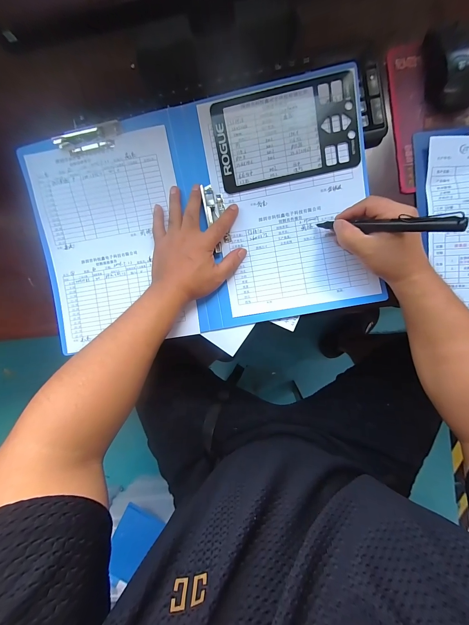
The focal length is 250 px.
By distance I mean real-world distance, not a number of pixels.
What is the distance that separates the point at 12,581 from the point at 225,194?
0.410 m

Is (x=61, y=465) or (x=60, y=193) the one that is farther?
(x=60, y=193)

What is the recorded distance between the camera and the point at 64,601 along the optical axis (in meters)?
0.152

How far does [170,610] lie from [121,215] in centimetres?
42.2

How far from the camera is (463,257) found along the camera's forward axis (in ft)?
1.101

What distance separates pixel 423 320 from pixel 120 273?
1.355 feet

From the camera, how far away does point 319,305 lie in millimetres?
359

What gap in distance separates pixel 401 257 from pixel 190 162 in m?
0.304

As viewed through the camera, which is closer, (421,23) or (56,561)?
(56,561)

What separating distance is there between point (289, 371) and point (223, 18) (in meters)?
0.926

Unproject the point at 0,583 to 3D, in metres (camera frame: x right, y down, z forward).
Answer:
(-0.135, 0.157, 0.145)

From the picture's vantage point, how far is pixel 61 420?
8.09 inches

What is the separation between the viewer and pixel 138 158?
0.356 metres

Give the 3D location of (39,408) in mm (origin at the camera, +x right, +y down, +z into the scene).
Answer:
(-166, 81, 212)

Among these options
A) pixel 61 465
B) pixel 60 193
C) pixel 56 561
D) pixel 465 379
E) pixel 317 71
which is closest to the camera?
pixel 56 561

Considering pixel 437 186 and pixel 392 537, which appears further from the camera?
pixel 437 186

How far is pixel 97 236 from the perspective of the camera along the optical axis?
15.00 inches

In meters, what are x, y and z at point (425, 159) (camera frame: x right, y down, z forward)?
(0.262, -0.210, 0.342)

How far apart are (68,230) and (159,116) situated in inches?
8.31

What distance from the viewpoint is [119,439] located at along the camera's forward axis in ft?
3.447

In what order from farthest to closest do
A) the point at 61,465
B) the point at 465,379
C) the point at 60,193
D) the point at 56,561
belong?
1. the point at 60,193
2. the point at 465,379
3. the point at 61,465
4. the point at 56,561

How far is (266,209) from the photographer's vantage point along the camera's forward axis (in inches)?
14.27

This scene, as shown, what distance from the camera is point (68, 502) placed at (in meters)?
0.182
